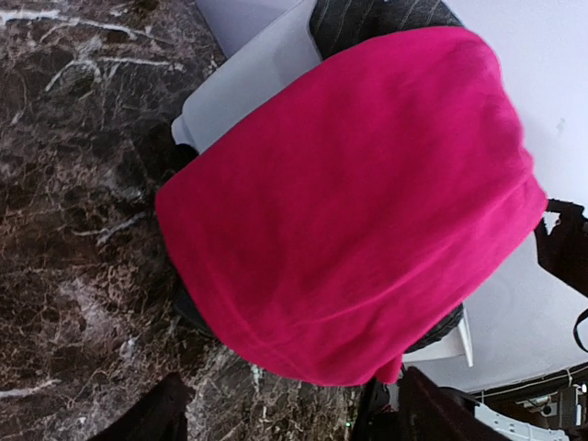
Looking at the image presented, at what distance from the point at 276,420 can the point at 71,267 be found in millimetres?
219

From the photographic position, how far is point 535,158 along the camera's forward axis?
355 millimetres

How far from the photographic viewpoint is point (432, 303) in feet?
0.447

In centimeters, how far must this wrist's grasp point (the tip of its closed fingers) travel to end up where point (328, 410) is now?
29.0

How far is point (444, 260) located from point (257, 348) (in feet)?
0.353

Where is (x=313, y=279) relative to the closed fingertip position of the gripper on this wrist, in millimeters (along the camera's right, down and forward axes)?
(10, -28, 50)

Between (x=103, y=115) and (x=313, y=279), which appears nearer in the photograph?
(x=313, y=279)

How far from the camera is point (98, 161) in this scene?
19.3 centimetres

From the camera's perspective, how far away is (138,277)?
196 mm

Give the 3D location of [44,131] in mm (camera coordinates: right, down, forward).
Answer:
(-159, -59, 159)

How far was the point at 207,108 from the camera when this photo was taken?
22.8 centimetres

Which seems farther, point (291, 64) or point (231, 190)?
point (291, 64)

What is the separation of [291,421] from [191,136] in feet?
0.923

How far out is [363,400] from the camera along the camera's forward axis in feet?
1.310

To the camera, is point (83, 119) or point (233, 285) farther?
point (83, 119)

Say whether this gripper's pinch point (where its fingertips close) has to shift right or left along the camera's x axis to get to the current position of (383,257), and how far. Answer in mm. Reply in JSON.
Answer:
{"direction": "right", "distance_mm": 39}

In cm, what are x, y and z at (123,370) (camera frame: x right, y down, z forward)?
(-10.0, 9.2, 16.3)

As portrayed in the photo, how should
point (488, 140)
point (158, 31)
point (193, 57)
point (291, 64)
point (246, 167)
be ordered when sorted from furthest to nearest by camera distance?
point (193, 57) → point (158, 31) → point (291, 64) → point (246, 167) → point (488, 140)

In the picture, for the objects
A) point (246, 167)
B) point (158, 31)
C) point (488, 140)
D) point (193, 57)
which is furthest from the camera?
point (193, 57)

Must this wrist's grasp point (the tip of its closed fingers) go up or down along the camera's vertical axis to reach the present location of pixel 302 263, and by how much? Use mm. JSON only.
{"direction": "up", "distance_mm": 35}

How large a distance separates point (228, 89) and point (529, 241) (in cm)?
48.1

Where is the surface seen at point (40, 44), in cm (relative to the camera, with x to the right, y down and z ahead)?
(-18.5, -13.4, 16.1)

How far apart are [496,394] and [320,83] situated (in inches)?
28.59

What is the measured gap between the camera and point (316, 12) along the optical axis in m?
0.154

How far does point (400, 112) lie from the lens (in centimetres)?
12.6

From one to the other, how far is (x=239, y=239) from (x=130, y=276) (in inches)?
3.57

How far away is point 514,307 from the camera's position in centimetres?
44.5
